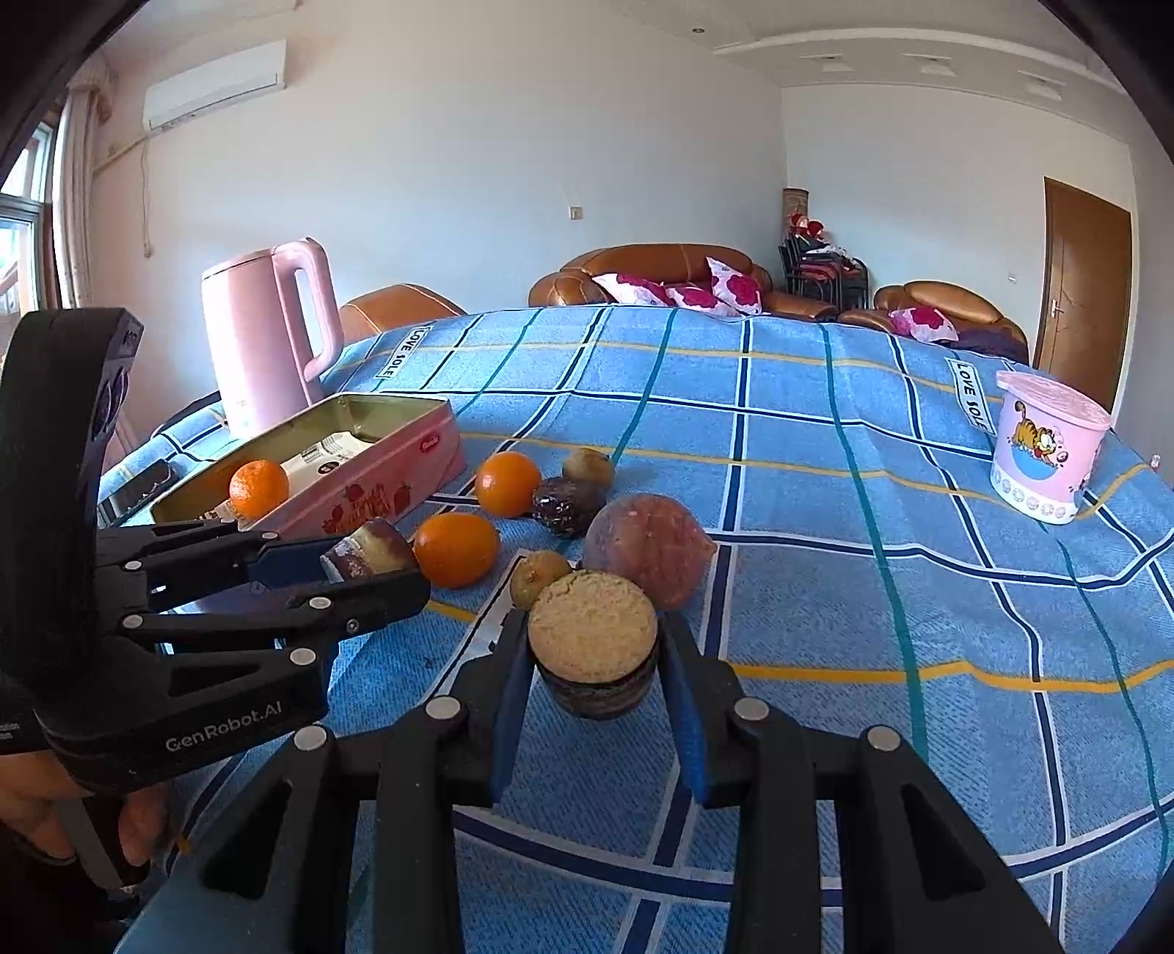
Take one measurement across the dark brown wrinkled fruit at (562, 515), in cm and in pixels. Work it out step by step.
Physical size ≈ 2.8 cm
Edge pixels: (556, 535), (575, 480)
Size in pixels = √((575 - 556)² + (535 - 480)²) = 58 px
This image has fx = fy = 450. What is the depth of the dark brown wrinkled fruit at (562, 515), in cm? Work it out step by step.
Depth = focal length · physical size / size in pixels = 450 · 2.8 / 58 = 21.7 cm
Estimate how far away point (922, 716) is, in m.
0.110
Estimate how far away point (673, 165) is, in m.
2.585
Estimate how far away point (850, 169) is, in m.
2.679
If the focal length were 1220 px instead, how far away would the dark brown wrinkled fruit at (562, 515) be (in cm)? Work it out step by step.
Depth = focal length · physical size / size in pixels = 1220 · 2.8 / 58 = 58.9 cm
